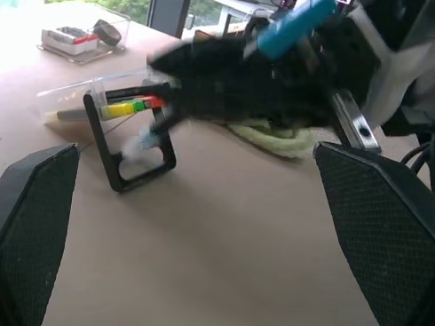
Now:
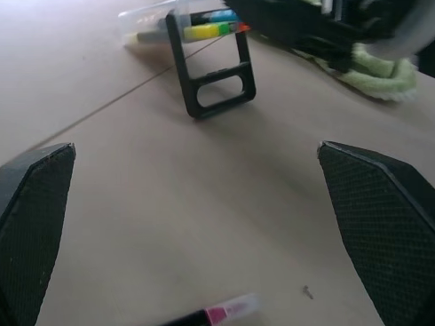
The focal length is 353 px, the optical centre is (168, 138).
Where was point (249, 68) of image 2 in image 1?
[167, 139]
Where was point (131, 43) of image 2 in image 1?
[52, 121]
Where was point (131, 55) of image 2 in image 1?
[52, 133]
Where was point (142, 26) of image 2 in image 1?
[62, 104]
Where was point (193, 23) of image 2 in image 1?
[109, 102]
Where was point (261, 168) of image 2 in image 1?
[186, 236]
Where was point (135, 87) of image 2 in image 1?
hidden
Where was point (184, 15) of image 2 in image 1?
[100, 95]
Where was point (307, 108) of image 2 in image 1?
[224, 172]
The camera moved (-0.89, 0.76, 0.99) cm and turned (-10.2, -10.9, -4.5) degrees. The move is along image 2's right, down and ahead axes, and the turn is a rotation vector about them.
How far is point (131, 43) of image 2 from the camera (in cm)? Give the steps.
Match in image 1: (52, 121)
Lens distortion: small
With the camera's turn undone = (52, 121) rotated by (10.2, 10.9, 4.5) degrees = (125, 52)
Parallax in y = 52 - 43 = 9 px, too small to triangulate
Depth: about 35.7 cm
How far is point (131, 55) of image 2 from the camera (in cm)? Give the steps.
Match in image 1: (52, 133)
Lens distortion: small
With the camera's turn undone = (52, 133) rotated by (10.2, 10.9, 4.5) degrees = (125, 64)
Parallax in y = 64 - 55 = 9 px, too small to triangulate
Depth: about 36.1 cm
